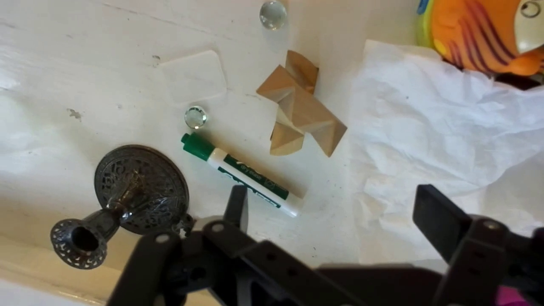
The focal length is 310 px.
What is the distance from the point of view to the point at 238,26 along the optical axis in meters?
0.241

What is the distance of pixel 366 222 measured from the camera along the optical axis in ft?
0.915

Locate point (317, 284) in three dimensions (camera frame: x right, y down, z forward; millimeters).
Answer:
(11, 32, 78)

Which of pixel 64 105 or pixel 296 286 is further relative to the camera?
pixel 64 105

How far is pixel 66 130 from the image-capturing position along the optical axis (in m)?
0.292

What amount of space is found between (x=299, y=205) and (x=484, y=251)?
0.611ft

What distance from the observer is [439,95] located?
0.716ft

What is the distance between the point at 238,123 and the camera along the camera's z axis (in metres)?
0.269

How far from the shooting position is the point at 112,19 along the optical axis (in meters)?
0.251

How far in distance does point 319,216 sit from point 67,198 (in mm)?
256

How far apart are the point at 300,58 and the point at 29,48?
0.237 m

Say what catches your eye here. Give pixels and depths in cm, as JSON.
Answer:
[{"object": "green-capped dry-erase marker", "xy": [250, 179], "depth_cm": 26.7}, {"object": "dark metal candlestick", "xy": [142, 191], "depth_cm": 28.5}]

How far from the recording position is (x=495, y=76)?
196 mm

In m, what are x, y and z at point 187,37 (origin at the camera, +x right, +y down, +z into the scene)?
(-0.070, -0.095, 0.249)

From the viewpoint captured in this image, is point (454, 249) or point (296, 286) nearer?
point (296, 286)

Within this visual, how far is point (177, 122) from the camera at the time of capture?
27.5 centimetres

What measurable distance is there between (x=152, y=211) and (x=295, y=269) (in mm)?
245

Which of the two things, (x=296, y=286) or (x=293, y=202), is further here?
(x=293, y=202)
